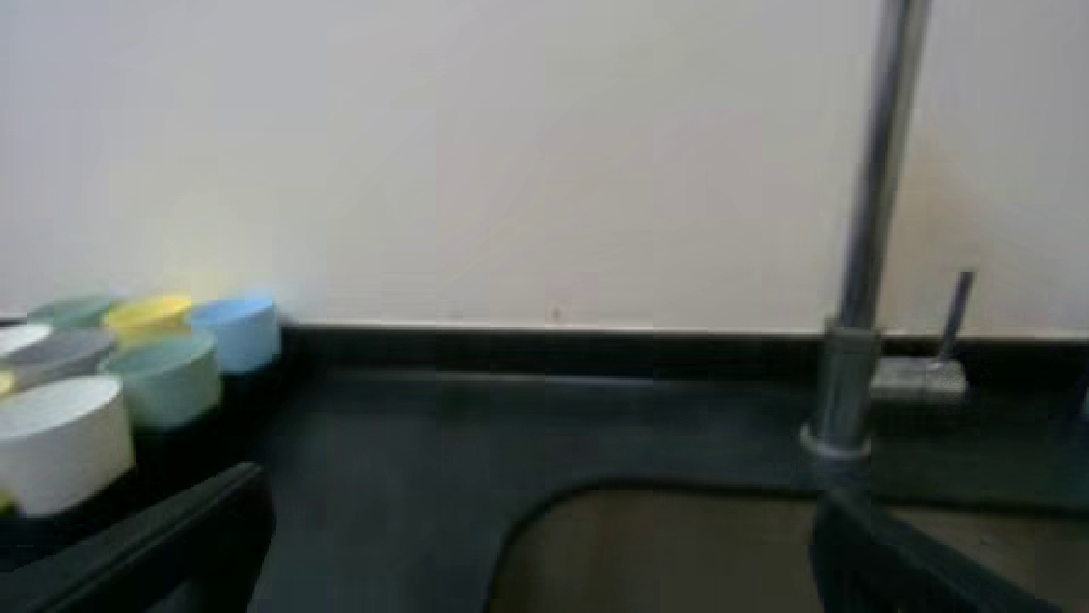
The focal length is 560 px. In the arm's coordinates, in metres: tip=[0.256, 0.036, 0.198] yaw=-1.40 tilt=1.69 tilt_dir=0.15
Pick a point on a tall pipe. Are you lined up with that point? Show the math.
Tall pipe: pixel (868, 222)
Where the gripper would land, going straight down: below the picture
Error right in the picture ≈ 0.206 m
Error up in the picture ≈ 0.281 m
Picture right, in the arm's axes = (cos(yaw), sin(yaw)) = (cos(-1.40), sin(-1.40)) = (0.170, -0.985)
Picture up, in the arm's axes = (-sin(yaw), cos(yaw)) = (0.985, 0.170)
Move = error right · picture right + error up · picture up = 0.206 · (0.170, -0.985) + 0.281 · (0.985, 0.170) = (0.312, -0.155) m
New position = tip + move = (0.256, 0.036) + (0.312, -0.155) = (0.568, -0.119) m
Distance to move = √(0.312² + (-0.155)²) = 0.348 m
Lined up (within 0.02 m)? 0.348 ≥ 0.02, so no
